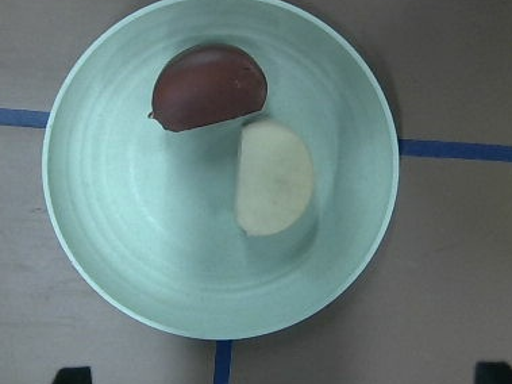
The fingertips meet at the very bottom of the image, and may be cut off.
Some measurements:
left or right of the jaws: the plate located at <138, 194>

Left

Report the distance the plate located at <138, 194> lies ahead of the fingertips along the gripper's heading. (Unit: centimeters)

21.6 cm

